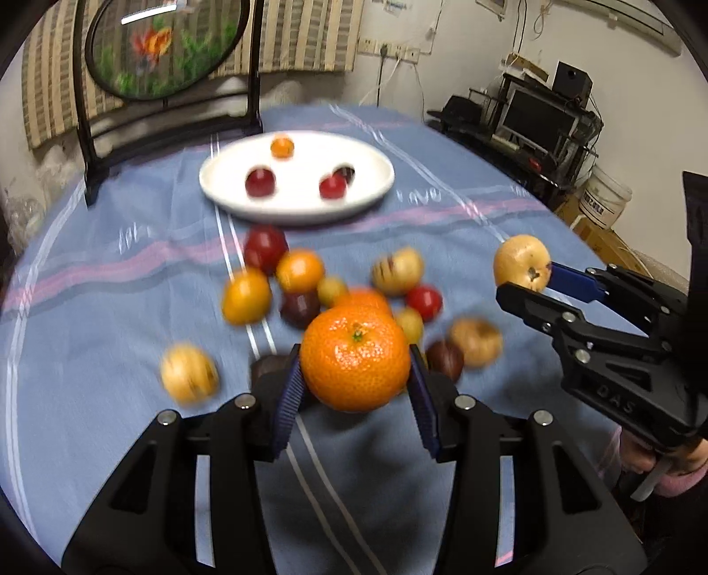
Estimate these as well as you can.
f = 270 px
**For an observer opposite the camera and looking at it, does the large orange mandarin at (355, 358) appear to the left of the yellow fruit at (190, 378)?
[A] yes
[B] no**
A

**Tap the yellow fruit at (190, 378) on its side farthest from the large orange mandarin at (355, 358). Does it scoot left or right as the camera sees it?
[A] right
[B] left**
A

